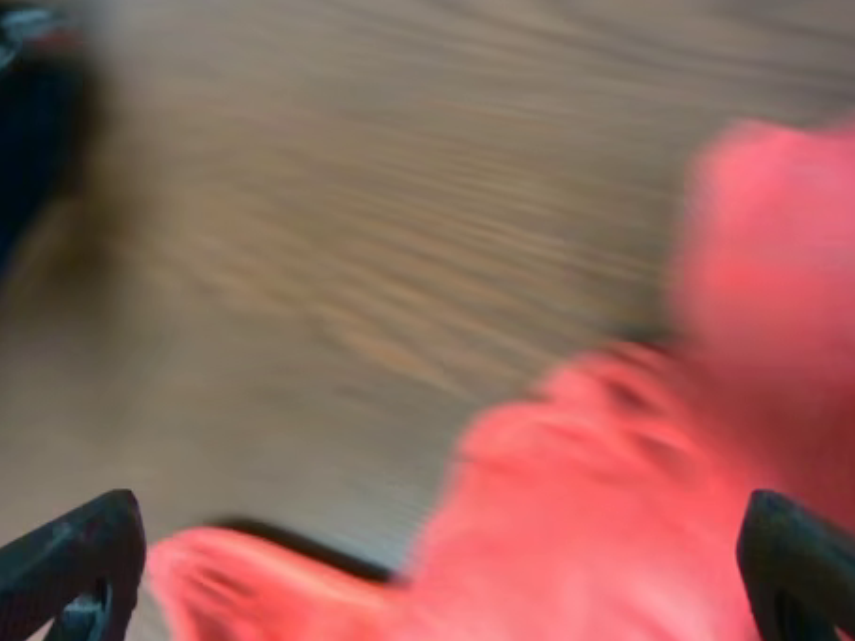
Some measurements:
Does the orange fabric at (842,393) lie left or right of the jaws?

right

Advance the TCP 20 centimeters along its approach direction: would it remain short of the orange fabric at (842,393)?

no

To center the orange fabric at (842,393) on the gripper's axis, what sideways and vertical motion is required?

right by 15.3 centimeters; down by 5.1 centimeters

